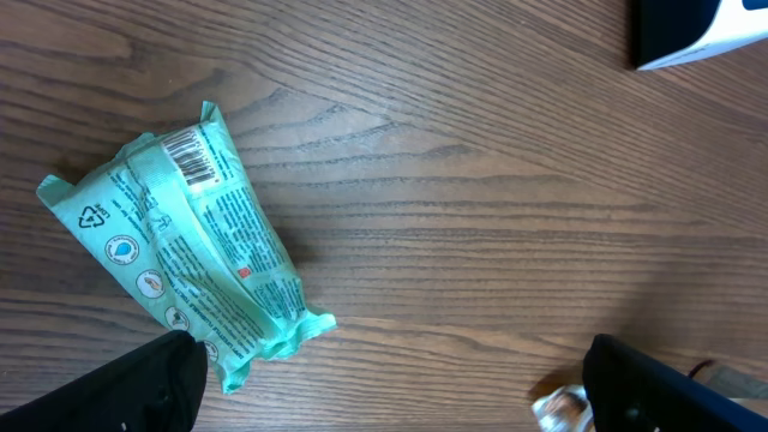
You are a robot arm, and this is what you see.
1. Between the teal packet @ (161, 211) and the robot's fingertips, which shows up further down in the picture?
The robot's fingertips.
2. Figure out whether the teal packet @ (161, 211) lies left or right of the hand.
Left.
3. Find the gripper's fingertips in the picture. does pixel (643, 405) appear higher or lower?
Lower.
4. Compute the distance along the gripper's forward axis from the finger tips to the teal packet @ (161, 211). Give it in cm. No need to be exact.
About 8 cm.
